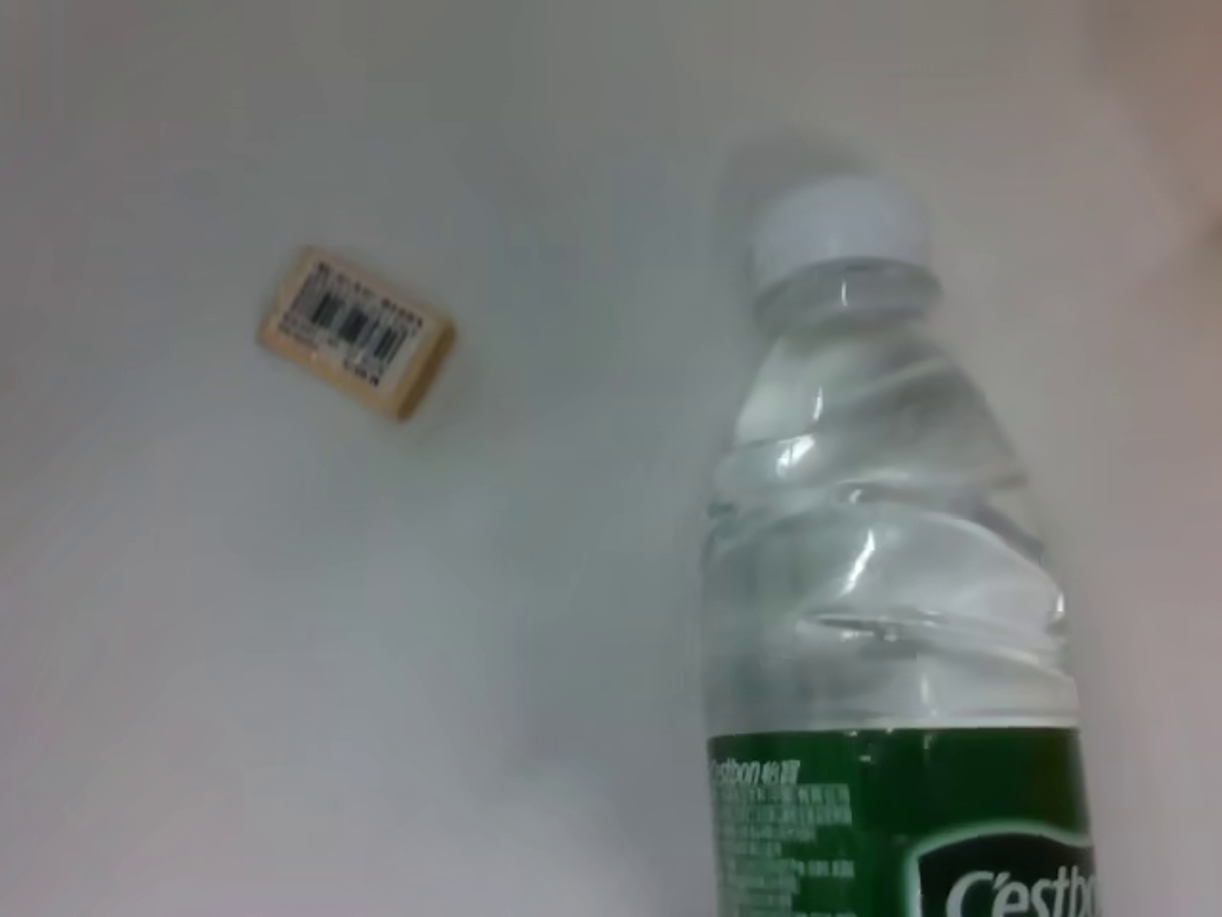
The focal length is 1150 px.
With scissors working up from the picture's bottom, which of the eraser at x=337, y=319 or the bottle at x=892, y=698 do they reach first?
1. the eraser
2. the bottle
2
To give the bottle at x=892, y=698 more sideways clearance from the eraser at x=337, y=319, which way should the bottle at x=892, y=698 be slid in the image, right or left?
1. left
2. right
2
